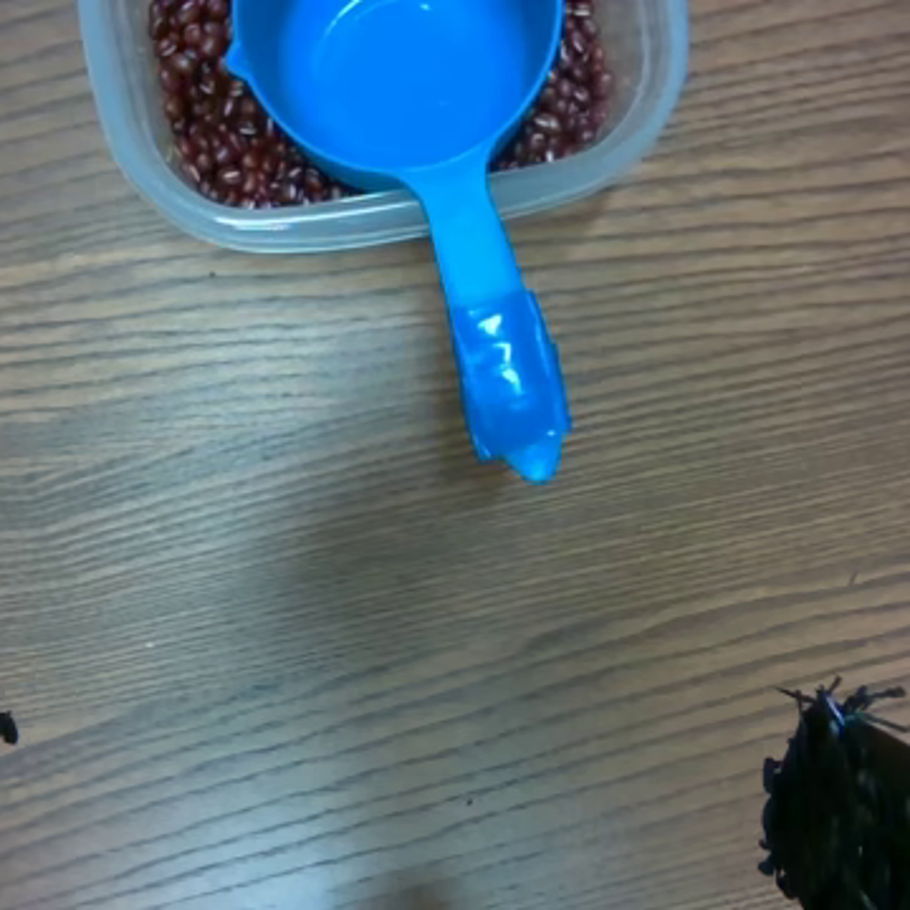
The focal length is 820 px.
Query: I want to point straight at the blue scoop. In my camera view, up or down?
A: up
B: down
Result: A
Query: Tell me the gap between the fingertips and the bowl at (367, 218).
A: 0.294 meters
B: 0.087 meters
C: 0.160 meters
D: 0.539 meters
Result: C
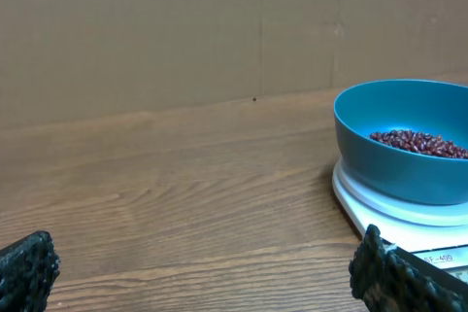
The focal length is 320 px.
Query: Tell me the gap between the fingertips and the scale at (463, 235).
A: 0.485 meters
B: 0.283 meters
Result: B
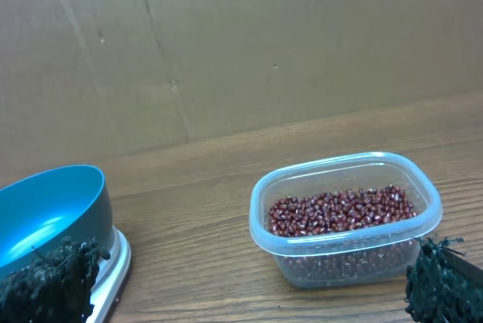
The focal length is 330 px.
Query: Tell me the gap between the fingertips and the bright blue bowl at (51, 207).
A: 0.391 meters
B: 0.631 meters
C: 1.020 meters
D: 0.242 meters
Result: A
